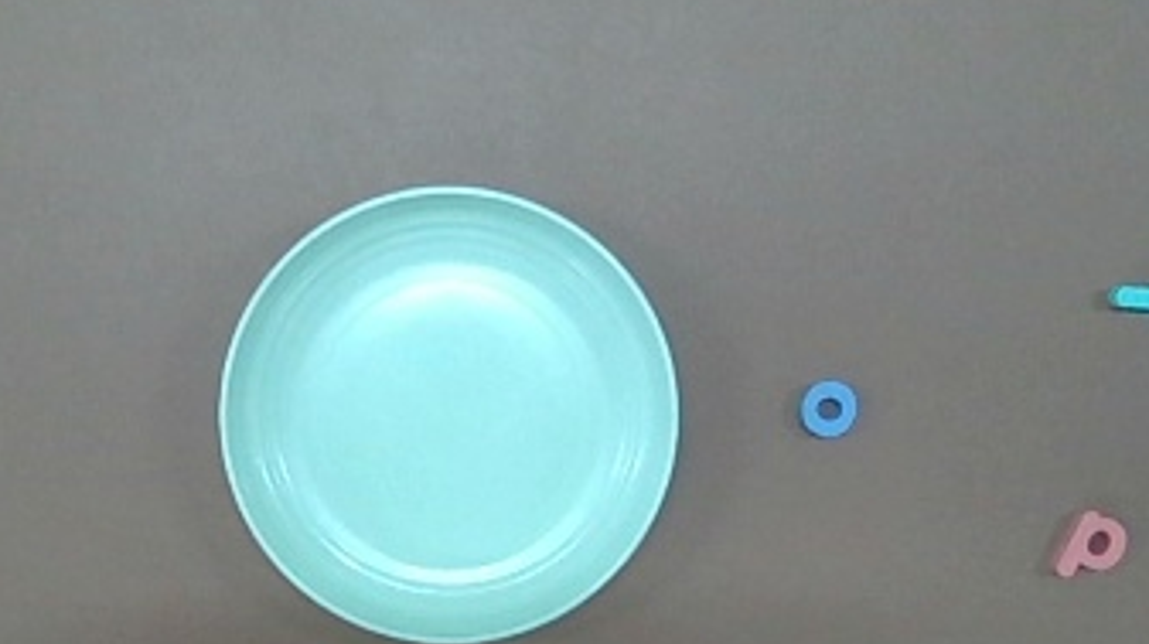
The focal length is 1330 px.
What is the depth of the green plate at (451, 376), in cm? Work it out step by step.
True span ≈ 19.6 cm
Edge pixels: (450, 189), (450, 642)
Span in the image = 642 - 189 = 453 px
Depth = focal length · true span / span in the image = 1330 · 19.6 / 453 = 57.5 cm
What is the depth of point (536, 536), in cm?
59.2
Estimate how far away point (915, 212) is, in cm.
57.9
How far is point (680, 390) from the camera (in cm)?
59.2
